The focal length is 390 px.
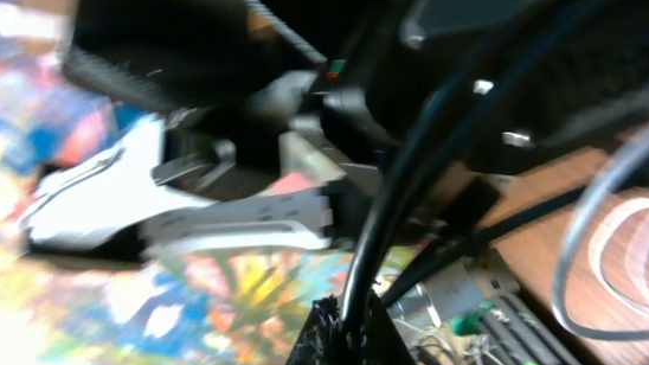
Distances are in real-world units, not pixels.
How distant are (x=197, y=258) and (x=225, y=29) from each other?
108.3 cm

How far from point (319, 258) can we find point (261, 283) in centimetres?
20.8

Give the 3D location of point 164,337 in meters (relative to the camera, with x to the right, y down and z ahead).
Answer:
(-0.514, 0.496, 1.232)

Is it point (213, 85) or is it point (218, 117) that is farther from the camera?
point (218, 117)

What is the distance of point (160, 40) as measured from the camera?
0.141 m

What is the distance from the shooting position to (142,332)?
1.197 metres

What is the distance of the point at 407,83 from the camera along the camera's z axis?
9.7 cm

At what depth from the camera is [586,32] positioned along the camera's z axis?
75 millimetres

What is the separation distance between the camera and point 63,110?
852 millimetres

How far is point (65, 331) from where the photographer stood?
110.3cm

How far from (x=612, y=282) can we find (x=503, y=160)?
0.283m

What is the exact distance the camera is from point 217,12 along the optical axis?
0.145 meters

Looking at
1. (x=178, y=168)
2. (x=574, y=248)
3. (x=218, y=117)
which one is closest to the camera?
(x=218, y=117)

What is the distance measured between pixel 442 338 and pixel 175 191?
36.3 cm

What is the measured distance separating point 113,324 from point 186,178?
45.46 inches

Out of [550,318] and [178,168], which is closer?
[178,168]

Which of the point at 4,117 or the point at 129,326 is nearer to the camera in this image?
the point at 4,117

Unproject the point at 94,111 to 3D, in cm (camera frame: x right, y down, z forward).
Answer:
(-51.5, -15.8, 87.1)

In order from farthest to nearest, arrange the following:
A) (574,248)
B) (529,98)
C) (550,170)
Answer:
(550,170)
(574,248)
(529,98)

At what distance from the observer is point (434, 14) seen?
0.084 meters

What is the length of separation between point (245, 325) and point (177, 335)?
22.2 centimetres

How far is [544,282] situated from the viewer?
36.4 centimetres

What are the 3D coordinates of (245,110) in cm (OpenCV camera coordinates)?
(-4.1, -3.7, 20.2)
